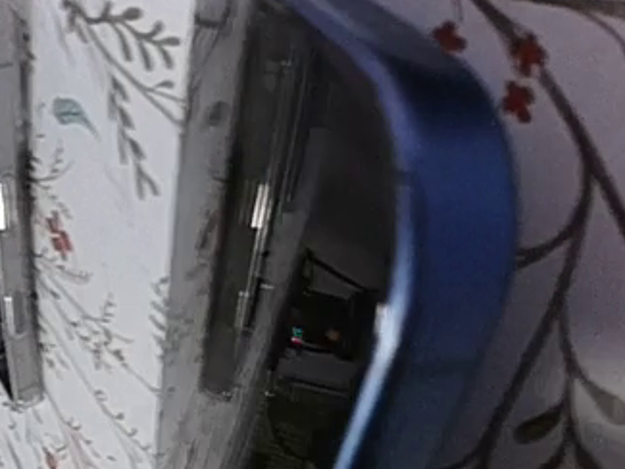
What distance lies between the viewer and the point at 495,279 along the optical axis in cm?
6.1

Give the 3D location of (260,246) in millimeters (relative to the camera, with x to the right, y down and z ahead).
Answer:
(-7, 2, 84)

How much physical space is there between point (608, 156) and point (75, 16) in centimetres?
11.4

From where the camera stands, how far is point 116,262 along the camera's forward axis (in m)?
0.14

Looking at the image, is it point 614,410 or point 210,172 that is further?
point 210,172

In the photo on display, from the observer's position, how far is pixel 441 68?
6.4 cm

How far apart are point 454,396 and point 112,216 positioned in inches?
3.86

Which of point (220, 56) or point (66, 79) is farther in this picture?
point (66, 79)

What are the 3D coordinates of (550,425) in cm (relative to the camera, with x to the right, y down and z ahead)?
(2.8, 2.2, 7.2)

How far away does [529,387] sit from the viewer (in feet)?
0.24

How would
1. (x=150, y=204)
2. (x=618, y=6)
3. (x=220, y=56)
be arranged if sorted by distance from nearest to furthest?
(x=618, y=6)
(x=220, y=56)
(x=150, y=204)

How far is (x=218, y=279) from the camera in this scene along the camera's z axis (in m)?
0.10

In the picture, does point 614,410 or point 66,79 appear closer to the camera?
point 614,410

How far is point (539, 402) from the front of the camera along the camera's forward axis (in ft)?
0.24

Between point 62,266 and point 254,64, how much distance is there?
0.11 m

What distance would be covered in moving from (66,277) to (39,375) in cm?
6.2

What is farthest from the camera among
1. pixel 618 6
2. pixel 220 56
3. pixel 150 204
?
pixel 150 204

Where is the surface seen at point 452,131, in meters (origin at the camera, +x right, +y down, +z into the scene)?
(0.013, -0.009, 0.059)

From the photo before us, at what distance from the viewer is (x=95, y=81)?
131 millimetres

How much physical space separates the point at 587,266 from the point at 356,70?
0.03 meters

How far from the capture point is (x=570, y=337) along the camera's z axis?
0.07 meters

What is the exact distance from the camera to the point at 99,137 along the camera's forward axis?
0.14 m

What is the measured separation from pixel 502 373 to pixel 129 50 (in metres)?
0.09
